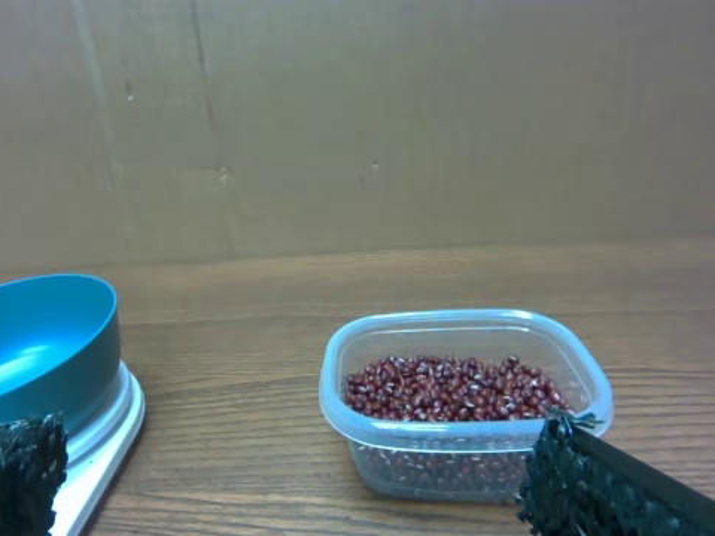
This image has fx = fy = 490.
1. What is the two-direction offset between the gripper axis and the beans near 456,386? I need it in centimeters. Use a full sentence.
Aligning the claw with the beans near 456,386 in the gripper's own frame takes 10.0 centimeters right and 13.3 centimeters down.
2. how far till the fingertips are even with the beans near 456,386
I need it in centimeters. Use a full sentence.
In the gripper's forward direction, the gap from the tips to the beans near 456,386 measures 18.5 centimeters.
